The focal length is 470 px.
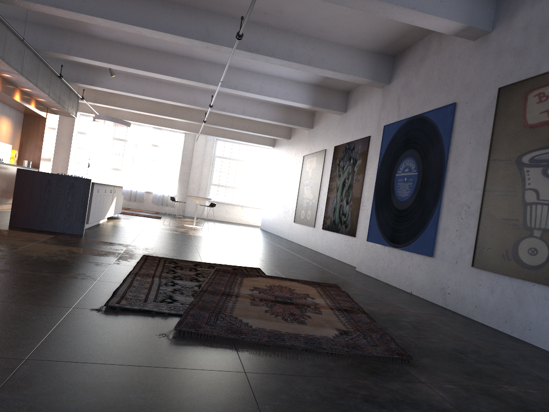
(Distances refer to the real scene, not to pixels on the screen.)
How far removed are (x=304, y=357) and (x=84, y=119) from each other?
67.5ft

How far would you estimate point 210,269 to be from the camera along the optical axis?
6136 mm

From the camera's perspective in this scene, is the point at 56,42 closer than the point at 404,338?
No

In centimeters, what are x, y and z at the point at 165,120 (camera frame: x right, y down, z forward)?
(-512, -377, 1878)

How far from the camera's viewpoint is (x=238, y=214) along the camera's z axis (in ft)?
74.1

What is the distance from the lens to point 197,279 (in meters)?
5.29

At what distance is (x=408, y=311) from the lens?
5.33m

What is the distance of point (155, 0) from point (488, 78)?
5.25m

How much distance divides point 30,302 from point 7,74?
7510mm

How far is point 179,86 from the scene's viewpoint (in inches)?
525

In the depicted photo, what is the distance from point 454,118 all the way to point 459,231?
5.22ft

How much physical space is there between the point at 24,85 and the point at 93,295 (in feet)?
26.4

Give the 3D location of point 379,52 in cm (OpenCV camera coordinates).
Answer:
(153, -294, 854)

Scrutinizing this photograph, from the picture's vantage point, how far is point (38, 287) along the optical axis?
12.7 ft

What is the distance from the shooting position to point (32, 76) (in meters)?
9.71

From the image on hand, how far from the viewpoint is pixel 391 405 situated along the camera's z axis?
2455mm

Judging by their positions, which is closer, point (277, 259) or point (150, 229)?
point (277, 259)

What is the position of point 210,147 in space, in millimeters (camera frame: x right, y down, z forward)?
(-3900, -3169, 21948)

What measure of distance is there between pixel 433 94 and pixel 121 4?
5060mm

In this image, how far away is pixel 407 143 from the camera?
24.9 ft

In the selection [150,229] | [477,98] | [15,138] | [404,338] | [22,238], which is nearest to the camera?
[404,338]

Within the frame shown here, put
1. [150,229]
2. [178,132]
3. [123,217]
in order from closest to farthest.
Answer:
1. [150,229]
2. [123,217]
3. [178,132]

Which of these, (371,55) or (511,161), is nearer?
(511,161)
